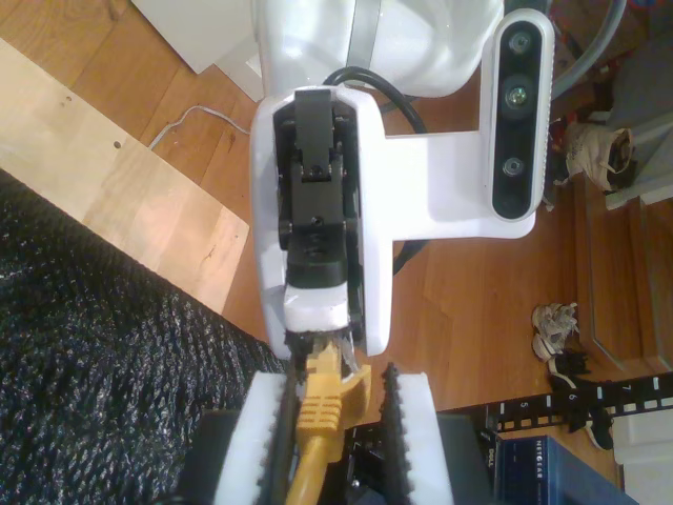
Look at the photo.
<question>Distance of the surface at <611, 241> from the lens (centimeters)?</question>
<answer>390cm</answer>
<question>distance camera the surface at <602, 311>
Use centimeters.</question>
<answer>353cm</answer>
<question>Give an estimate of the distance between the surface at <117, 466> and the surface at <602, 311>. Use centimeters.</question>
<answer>344cm</answer>
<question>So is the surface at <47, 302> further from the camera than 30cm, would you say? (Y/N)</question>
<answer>Y</answer>
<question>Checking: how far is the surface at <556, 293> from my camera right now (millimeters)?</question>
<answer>3539mm</answer>
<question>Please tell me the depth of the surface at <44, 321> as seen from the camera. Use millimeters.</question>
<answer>464mm</answer>
